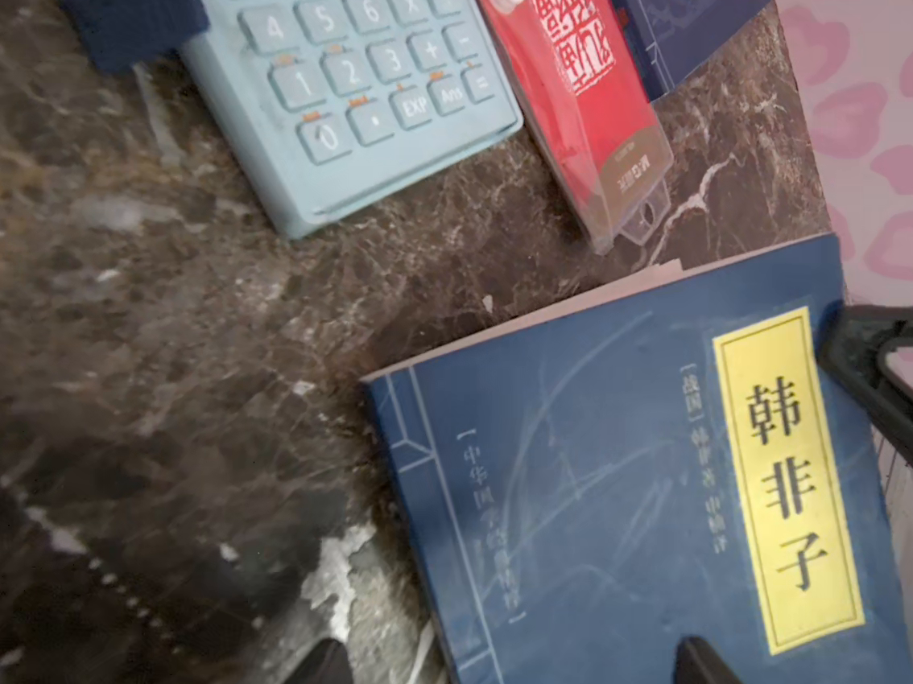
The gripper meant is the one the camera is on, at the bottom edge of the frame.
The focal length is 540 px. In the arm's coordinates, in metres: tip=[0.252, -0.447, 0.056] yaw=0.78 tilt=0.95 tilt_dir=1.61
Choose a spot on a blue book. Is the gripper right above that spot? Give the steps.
Blue book: at (633, 462)
Where the gripper would land: (363, 617)
Offset right in the picture ≈ 0.051 m
Offset up in the picture ≈ 0.034 m
Picture right, in the arm's axes = (cos(yaw), sin(yaw)) = (cos(0.78), sin(0.78)) = (0.711, 0.703)
Picture up, in the arm's axes = (-sin(yaw), cos(yaw)) = (-0.703, 0.711)
Move = offset right * picture right + offset up * picture up = 0.051 * (0.711, 0.703) + 0.034 * (-0.703, 0.711) = (0.012, 0.060) m
Target = tip + move = (0.252, -0.447) + (0.012, 0.060) = (0.264, -0.387) m
Distance to move = sqrt(0.012^2 + 0.060^2) = 0.061 m
Lined up (within 0.02 m)? 0.061 >= 0.02, so no
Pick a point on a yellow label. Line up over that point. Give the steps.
Yellow label: at (772, 397)
Where the gripper would land: (363, 617)
Offset right in the picture ≈ 0.084 m
Offset up in the picture ≈ 0.049 m
Picture right, in the arm's axes = (cos(yaw), sin(yaw)) = (cos(0.78), sin(0.78)) = (0.711, 0.703)
Picture up, in the arm's axes = (-sin(yaw), cos(yaw)) = (-0.703, 0.711)
Move = offset right * picture right + offset up * picture up = 0.084 * (0.711, 0.703) + 0.049 * (-0.703, 0.711) = (0.025, 0.094) m
Target = tip + move = (0.252, -0.447) + (0.025, 0.094) = (0.277, -0.353) m
Distance to move = sqrt(0.025^2 + 0.094^2) = 0.097 m
Lined up already (within 0.02 m)? 0.097 >= 0.02, so no
